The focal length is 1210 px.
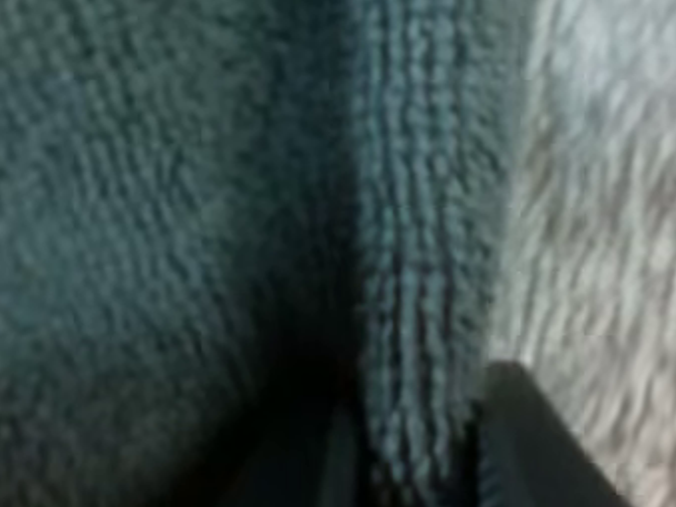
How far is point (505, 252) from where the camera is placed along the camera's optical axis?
119 mm

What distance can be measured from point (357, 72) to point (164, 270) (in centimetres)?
2.7

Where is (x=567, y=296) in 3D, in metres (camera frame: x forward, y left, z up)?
(0.118, -0.022, -0.004)

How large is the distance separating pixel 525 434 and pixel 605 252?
0.087ft

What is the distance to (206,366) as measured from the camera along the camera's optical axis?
116mm

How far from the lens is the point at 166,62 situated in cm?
11.4

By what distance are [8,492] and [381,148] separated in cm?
4.7

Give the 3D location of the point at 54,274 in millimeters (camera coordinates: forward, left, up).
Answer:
(114, 26, -2)

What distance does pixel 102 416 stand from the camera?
115mm

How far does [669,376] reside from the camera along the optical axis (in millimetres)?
117

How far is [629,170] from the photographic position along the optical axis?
0.368 ft

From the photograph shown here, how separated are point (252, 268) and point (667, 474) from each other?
0.045m

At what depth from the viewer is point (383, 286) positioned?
4.16 inches

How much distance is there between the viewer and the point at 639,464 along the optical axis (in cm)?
12.0

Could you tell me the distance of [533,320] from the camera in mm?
120

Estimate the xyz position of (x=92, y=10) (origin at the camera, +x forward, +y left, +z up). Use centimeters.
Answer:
(11.3, 2.3, 2.3)
